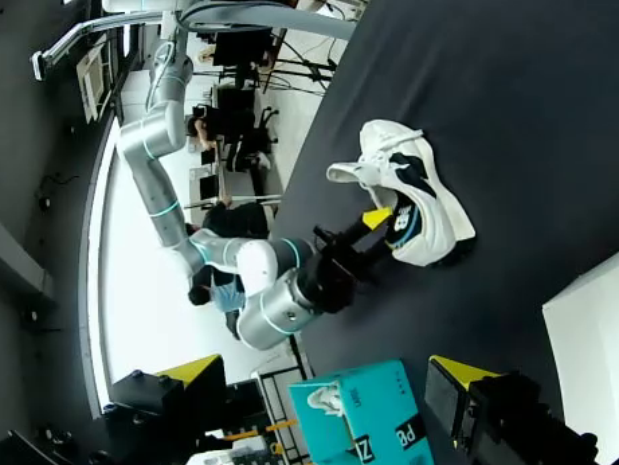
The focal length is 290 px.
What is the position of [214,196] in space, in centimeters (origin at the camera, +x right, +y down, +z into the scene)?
(-127.5, -48.7, 363.6)

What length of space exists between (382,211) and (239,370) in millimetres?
3200

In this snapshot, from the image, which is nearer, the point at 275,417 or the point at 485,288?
the point at 485,288

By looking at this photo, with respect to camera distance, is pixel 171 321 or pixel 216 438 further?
pixel 171 321

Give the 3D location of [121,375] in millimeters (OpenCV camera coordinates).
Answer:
(-2237, 1598, 2462)

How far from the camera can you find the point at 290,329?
0.494 metres

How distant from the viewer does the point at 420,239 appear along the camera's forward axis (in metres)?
0.356

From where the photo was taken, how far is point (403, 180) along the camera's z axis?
1.266 ft

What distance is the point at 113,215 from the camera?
132.44 inches

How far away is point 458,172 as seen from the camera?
37.5cm

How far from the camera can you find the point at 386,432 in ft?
1.405

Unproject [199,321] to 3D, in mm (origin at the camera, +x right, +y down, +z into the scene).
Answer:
(-1340, 1049, 3117)

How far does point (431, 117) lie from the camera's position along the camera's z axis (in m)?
0.407

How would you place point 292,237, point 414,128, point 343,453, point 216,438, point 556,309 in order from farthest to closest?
point 216,438 > point 292,237 > point 343,453 > point 414,128 > point 556,309

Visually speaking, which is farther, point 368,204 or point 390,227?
point 368,204

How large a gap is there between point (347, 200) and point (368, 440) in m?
0.528

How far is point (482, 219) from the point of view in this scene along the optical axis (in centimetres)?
34.3

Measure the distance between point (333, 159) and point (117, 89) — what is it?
5.447 meters

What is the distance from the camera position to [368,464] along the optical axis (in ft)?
1.262

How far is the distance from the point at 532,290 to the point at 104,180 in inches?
174.86

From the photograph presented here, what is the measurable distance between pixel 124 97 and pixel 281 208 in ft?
17.383

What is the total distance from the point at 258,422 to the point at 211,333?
1231mm

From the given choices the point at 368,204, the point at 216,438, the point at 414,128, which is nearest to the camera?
the point at 414,128
